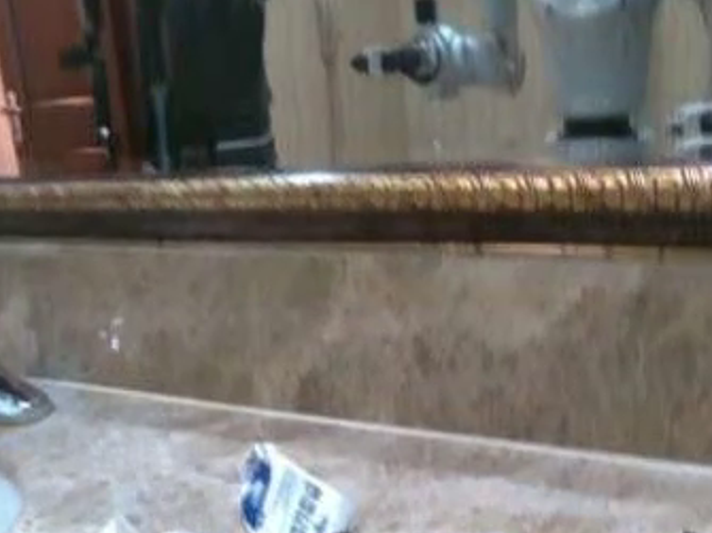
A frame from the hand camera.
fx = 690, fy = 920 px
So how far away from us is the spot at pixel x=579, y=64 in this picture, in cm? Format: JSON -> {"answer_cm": 125.6}
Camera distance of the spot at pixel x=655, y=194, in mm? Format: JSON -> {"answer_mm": 469}
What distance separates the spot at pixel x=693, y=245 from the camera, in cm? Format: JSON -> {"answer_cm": 47.2}
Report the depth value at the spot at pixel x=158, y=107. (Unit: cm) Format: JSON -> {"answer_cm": 181.6}
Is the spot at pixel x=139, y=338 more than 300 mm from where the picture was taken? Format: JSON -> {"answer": true}
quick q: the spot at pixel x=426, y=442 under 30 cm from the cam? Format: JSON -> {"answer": false}
